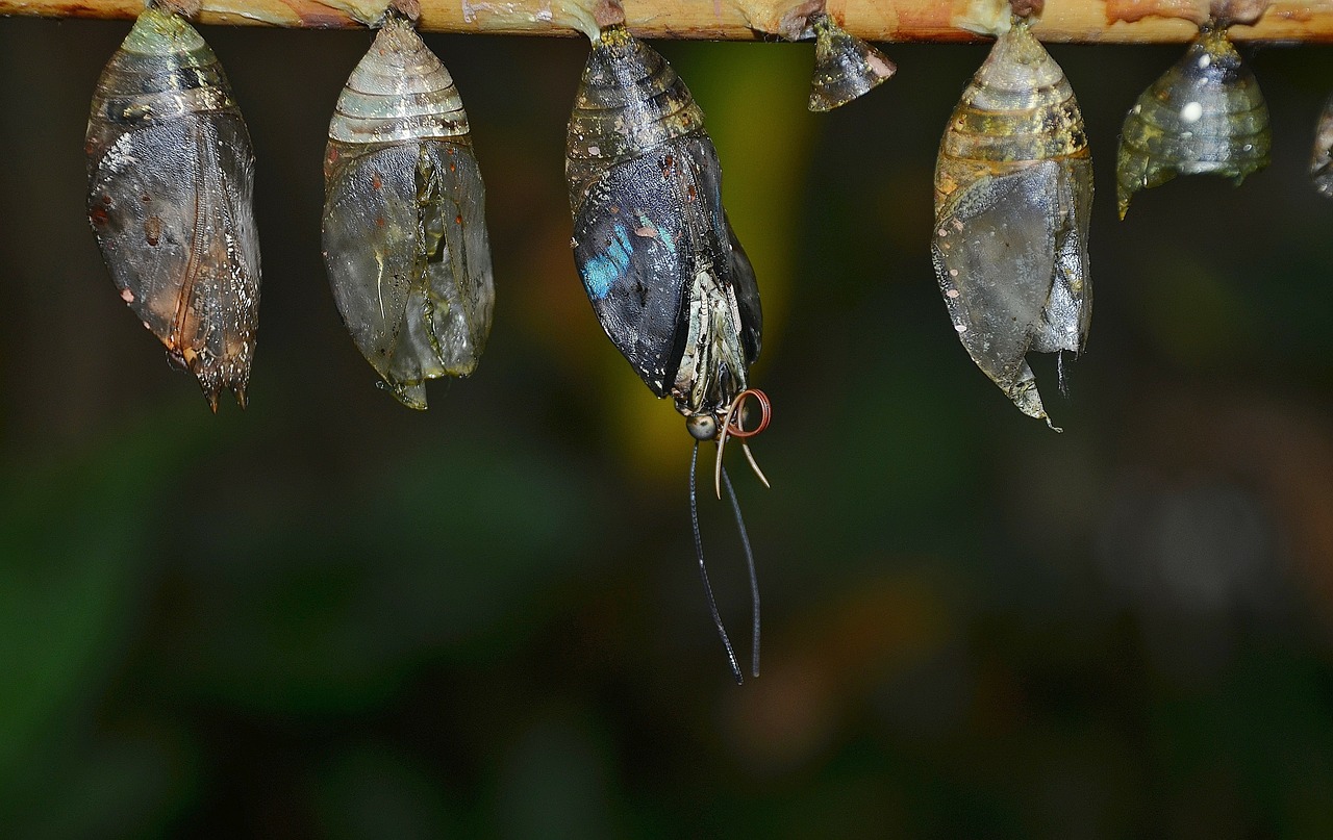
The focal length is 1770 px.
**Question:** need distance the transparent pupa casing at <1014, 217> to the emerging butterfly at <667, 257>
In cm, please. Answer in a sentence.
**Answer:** They're about 2.8 centimetres apart.

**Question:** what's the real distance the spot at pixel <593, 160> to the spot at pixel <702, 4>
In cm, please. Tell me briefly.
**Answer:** approx 1.5 centimetres

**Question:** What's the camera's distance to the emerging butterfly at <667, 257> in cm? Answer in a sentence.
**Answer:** It's 14.1 centimetres away.

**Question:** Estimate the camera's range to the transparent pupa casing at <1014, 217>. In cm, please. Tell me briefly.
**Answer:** About 14.3 centimetres.

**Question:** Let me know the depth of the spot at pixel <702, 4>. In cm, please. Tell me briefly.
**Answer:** Estimated at 13.8 centimetres.

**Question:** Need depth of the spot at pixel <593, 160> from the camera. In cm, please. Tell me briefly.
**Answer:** About 14.2 centimetres from the camera.

